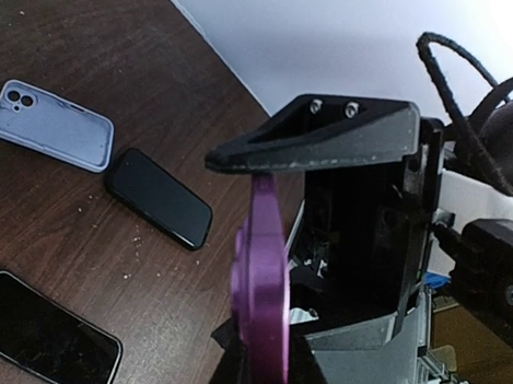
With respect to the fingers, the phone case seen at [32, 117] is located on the left.
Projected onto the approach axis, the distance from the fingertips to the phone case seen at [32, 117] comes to 28.7 centimeters.
